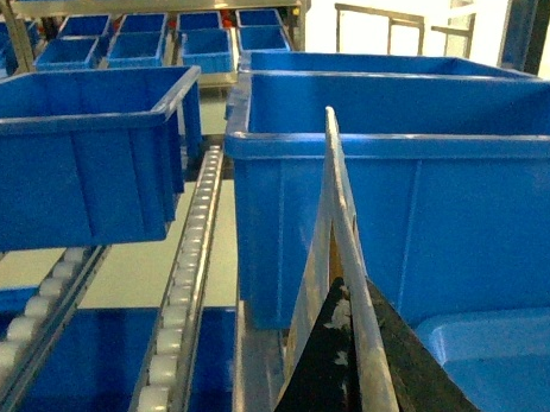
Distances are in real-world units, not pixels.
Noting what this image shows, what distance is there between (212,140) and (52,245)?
1.350 ft

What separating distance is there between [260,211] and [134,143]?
0.906 ft

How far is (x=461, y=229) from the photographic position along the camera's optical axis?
0.372 m

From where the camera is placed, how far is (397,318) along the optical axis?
0.080 m

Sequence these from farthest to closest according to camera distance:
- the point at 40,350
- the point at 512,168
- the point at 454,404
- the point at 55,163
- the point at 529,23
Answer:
the point at 529,23 > the point at 55,163 > the point at 40,350 > the point at 512,168 > the point at 454,404

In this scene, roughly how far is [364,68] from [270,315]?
673 millimetres

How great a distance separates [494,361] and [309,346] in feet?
1.222

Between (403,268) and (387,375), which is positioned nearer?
(387,375)

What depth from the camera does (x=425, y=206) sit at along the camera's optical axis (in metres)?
0.360

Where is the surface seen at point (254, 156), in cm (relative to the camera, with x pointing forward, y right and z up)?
(33.2, -1.4, 3.5)

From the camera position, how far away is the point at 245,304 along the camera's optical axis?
0.441 metres

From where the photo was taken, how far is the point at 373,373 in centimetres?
7.1

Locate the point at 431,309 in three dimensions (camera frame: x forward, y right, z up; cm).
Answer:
(40.5, 13.4, -8.9)

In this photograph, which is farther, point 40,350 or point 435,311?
point 40,350

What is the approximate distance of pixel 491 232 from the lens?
375 millimetres

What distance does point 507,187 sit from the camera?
358 mm

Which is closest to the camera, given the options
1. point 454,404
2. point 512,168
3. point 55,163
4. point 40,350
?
point 454,404

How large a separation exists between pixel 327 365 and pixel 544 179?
1.162ft

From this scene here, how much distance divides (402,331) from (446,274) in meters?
0.339

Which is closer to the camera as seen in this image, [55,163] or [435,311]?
[435,311]

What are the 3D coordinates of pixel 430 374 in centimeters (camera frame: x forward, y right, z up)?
(6.9, 2.3, -2.4)

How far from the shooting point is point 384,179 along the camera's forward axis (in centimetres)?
34.8

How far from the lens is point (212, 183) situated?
0.815 m
